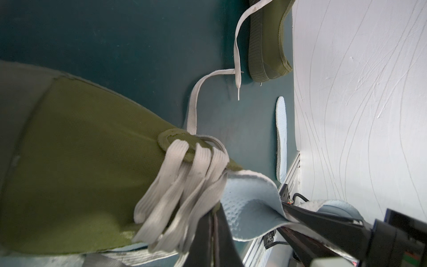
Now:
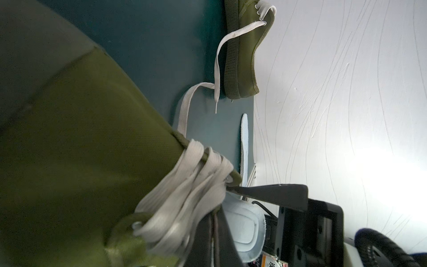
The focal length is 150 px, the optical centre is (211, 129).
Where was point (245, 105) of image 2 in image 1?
[280, 86]
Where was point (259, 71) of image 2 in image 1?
[300, 45]
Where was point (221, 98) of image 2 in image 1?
[248, 82]
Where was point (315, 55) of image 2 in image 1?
[383, 7]
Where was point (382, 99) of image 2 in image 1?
out of view
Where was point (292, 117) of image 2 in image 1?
[347, 94]
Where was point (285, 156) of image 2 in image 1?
[338, 142]
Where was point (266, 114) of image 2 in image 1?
[312, 95]
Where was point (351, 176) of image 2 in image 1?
out of view
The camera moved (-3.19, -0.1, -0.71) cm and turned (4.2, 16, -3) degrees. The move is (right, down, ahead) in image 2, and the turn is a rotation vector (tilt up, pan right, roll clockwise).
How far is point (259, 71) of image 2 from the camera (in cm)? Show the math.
In image 1: (300, 45)
Lens distortion: small, but non-square pixels can throw off triangulation
Estimated depth ≈ 64.5 cm
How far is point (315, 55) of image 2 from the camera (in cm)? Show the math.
In image 1: (383, 7)
Lens distortion: small, but non-square pixels can throw off triangulation
Estimated depth ≈ 54.5 cm
